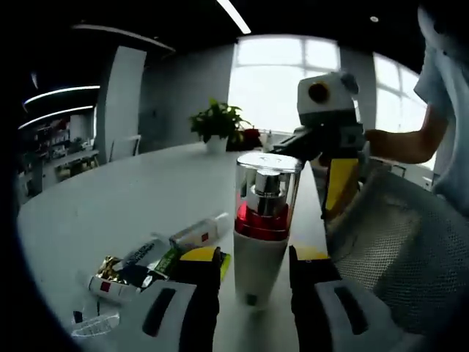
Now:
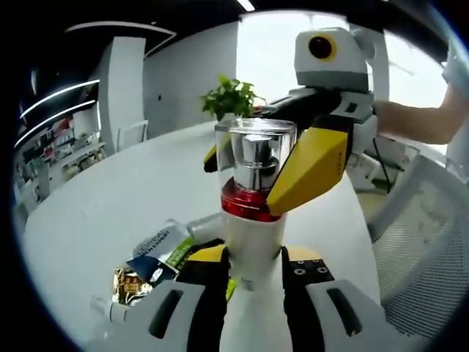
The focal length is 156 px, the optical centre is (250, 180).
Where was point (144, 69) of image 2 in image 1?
[142, 82]
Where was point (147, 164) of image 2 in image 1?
[137, 177]
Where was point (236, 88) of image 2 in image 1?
[223, 111]
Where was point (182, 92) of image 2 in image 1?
[175, 110]
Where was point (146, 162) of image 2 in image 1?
[137, 175]
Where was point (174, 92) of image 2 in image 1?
[168, 109]
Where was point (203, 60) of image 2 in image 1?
[198, 80]
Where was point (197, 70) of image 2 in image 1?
[192, 89]
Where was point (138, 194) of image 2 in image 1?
[128, 203]
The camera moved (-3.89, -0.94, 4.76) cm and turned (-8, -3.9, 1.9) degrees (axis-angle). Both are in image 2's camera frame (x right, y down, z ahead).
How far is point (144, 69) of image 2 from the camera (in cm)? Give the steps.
Match in image 1: (142, 82)
Lens distortion: too large to triangulate
Depth by eye ≈ 205.5 cm
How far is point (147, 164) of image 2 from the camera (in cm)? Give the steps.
Match in image 1: (137, 177)
Lens distortion: too large to triangulate
Depth by eye ≈ 48.0 cm
